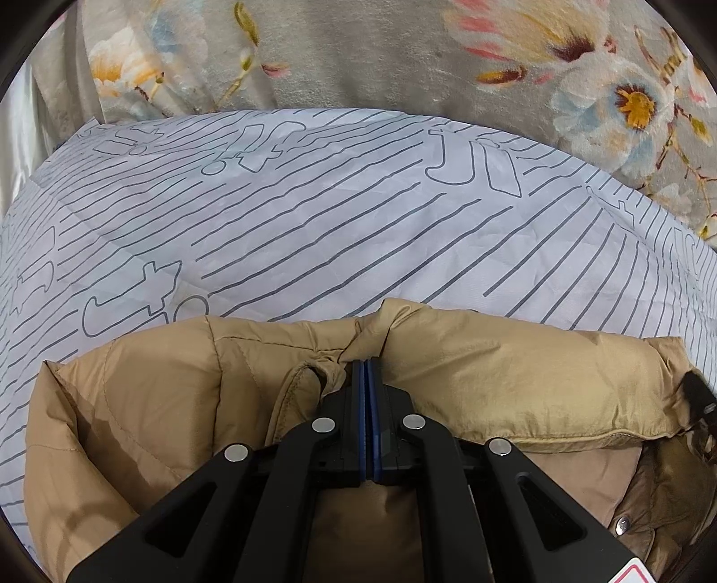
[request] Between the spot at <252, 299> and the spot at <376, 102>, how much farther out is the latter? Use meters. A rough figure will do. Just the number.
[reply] 0.11
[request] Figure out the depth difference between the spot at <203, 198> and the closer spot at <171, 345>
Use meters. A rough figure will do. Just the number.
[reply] 0.09
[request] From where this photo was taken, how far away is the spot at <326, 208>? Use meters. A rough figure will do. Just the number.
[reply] 0.18
